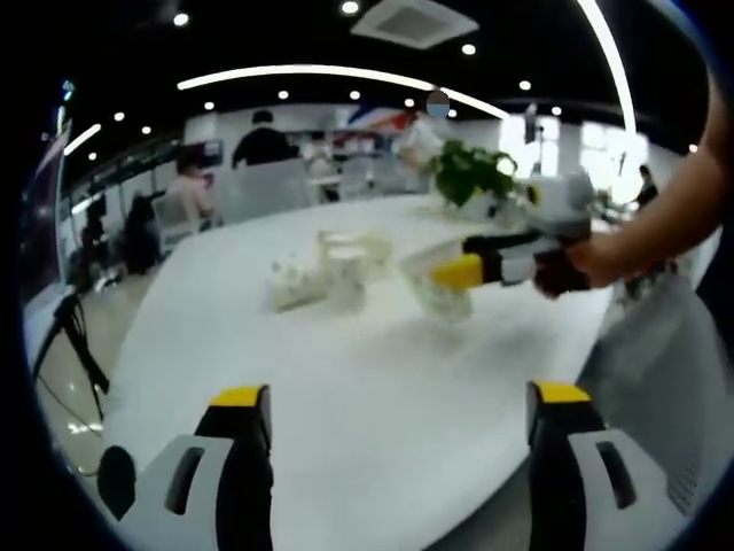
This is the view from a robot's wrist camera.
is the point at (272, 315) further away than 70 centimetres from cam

no

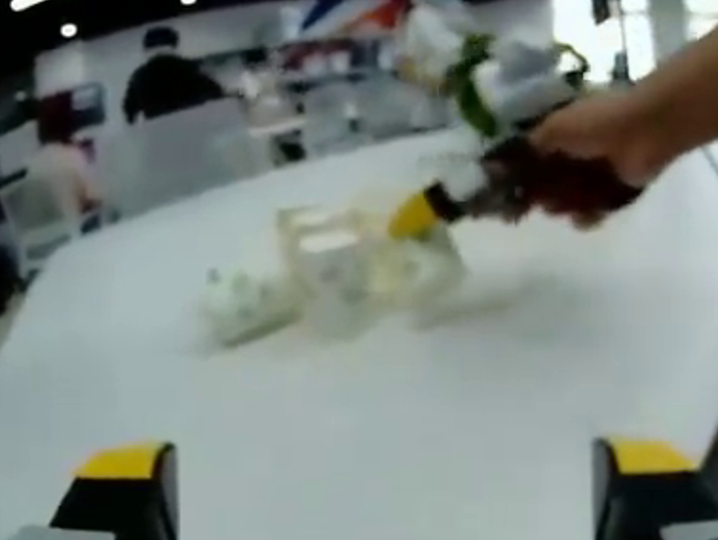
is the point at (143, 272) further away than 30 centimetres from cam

yes

